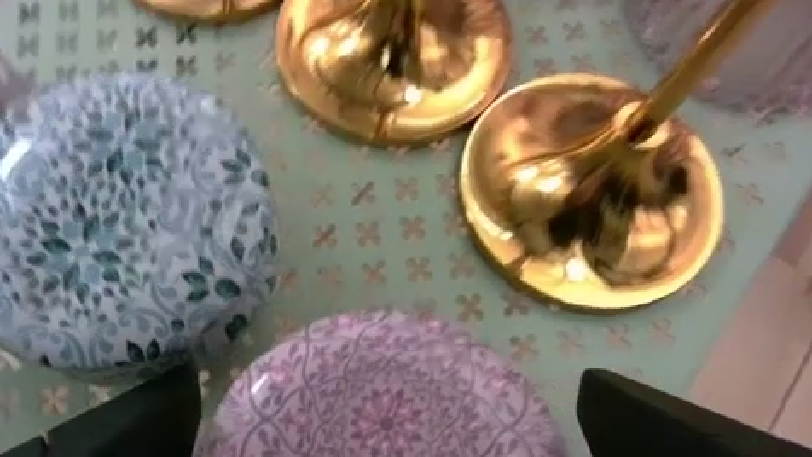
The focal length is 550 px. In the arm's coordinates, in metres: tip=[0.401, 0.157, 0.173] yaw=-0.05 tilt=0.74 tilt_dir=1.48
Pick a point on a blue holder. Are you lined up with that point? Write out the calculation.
Blue holder: pixel (108, 224)
Spot straight below the gripper: (393, 391)
Offset right in the picture ~ -0.049 m
Offset up in the picture ~ 0.022 m
Picture right, in the arm's axes = (cos(yaw), sin(yaw)) = (cos(-0.05), sin(-0.05)) = (0.999, -0.050)
Picture up, in the arm's axes = (-sin(yaw), cos(yaw)) = (0.050, 0.999)
Move = offset right * picture right + offset up * picture up = -0.049 * (0.999, -0.050) + 0.022 * (0.050, 0.999) = (-0.048, 0.024) m
Goal = tip + move = (0.401, 0.157) + (-0.048, 0.024) = (0.353, 0.181) m
Distance to move = sqrt((-0.048)**2 + 0.024**2) = 0.054 m
Lined up (within 0.02 m)? 0.054 >= 0.02, so no
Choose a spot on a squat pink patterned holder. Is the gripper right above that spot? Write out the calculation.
Squat pink patterned holder: pixel (381, 444)
Spot straight below the gripper: (393, 391)
Offset right in the picture ~ -0.004 m
Offset up in the picture ~ -0.013 m
Picture right, in the arm's axes = (cos(yaw), sin(yaw)) = (cos(-0.05), sin(-0.05)) = (0.999, -0.050)
Picture up, in the arm's axes = (-sin(yaw), cos(yaw)) = (0.050, 0.999)
Move = offset right * picture right + offset up * picture up = -0.004 * (0.999, -0.050) + (-0.013) * (0.050, 0.999) = (-0.005, -0.013) m
Goal = tip + move = (0.401, 0.157) + (-0.005, -0.013) = (0.396, 0.144) m
Distance to move = sqrt((-0.005)**2 + (-0.013)**2) = 0.014 m
Lined up (within 0.02 m)? 0.014 < 0.02, so yes
